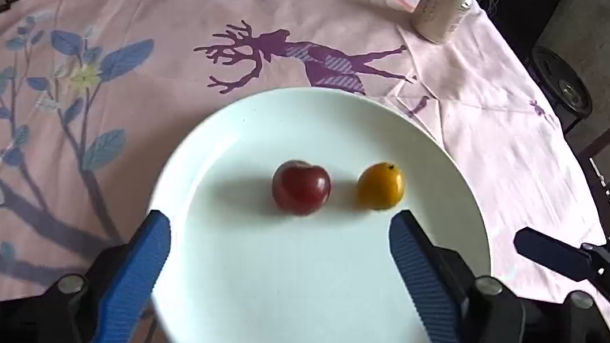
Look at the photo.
Can you tell whether the red fruit at 299,185 is broader than 74mm?
(1) No (2) Yes
(1)
how far between the red fruit at 299,185 and the white plate at 293,315
(1) 40mm (2) 195mm (3) 429mm (4) 89mm
(4)
